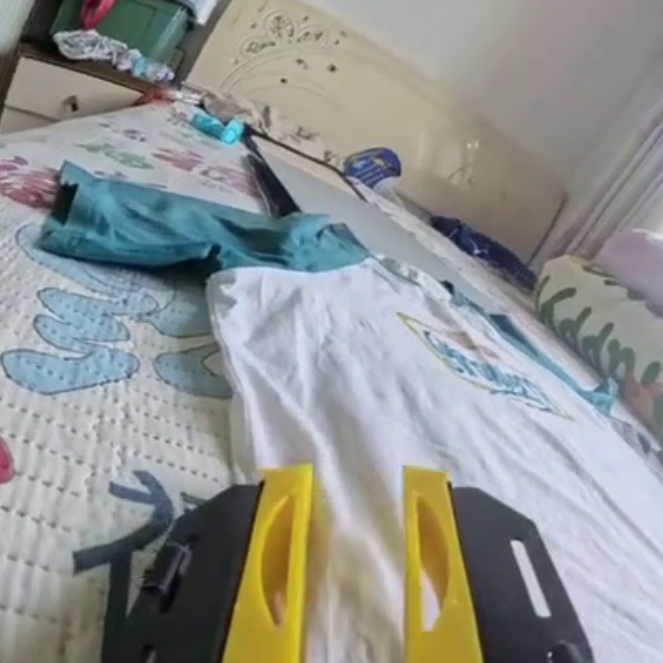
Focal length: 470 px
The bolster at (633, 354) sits 231.9 centimetres from the camera.
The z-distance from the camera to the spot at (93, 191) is 71.5 centimetres.
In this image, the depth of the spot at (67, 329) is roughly 42.9 centimetres.
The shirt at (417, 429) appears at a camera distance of 53.2 centimetres.
